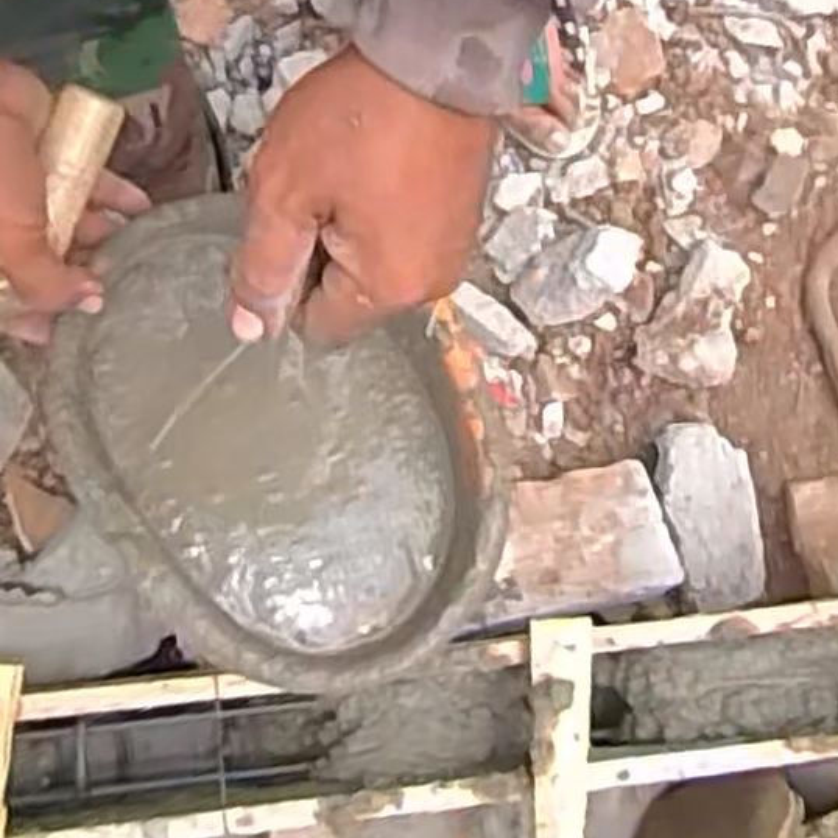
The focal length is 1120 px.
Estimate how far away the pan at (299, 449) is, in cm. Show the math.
Edges: (230, 194), (230, 674)
Real span ≈ 25.9 cm
Apparent span = 674 − 194 = 480 px
Depth = focal length × real span / apparent span = 1120 × 25.9 / 480 = 60.4 cm
